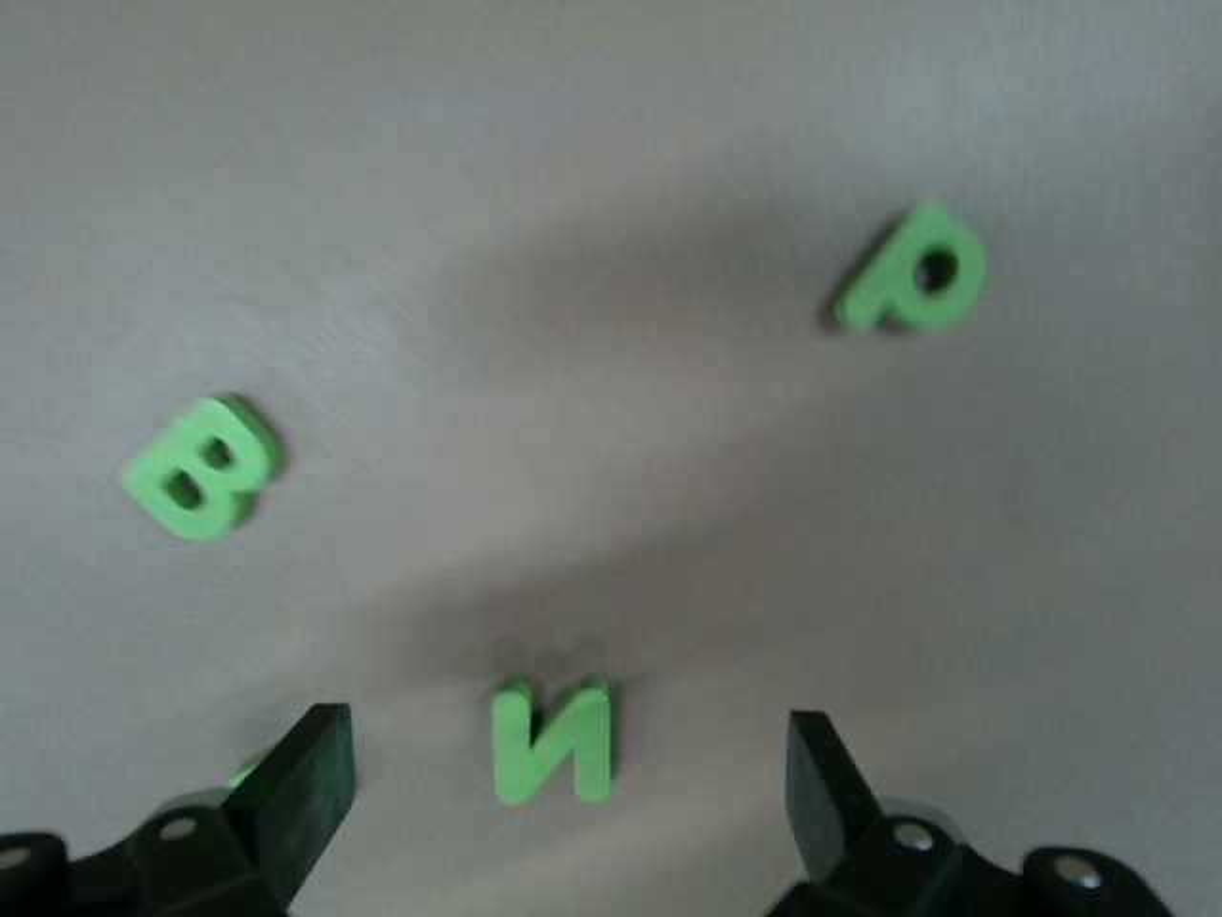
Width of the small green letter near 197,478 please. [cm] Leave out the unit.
3.3
